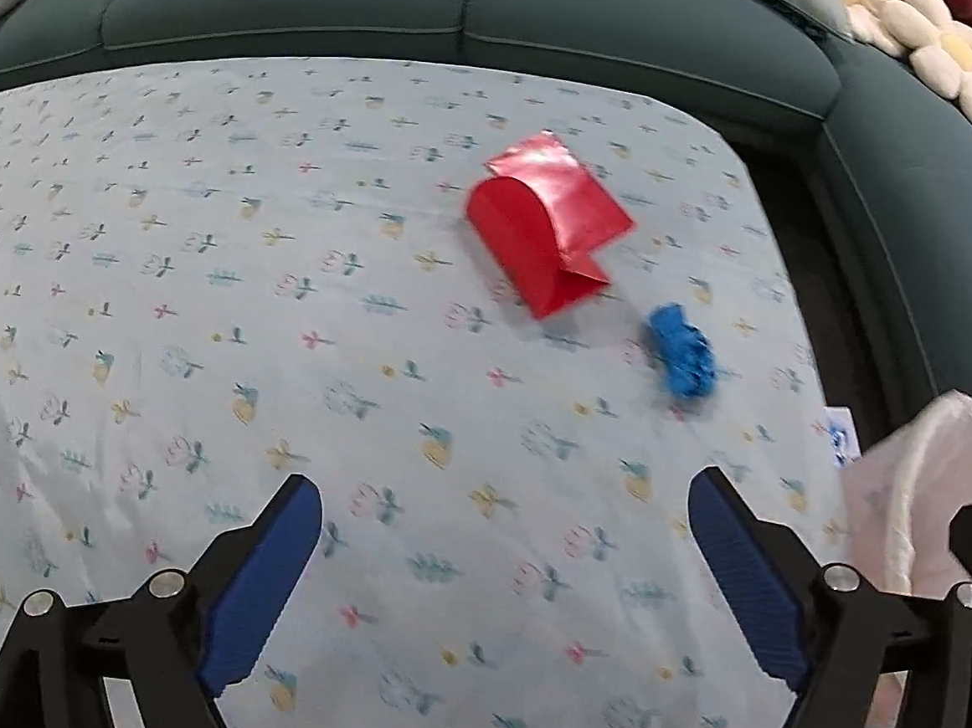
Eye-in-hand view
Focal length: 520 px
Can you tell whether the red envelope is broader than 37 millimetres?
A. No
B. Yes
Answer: B
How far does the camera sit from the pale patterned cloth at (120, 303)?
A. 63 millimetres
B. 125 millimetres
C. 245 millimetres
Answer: C
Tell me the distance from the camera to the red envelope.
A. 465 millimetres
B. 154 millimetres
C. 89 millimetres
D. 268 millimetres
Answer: D
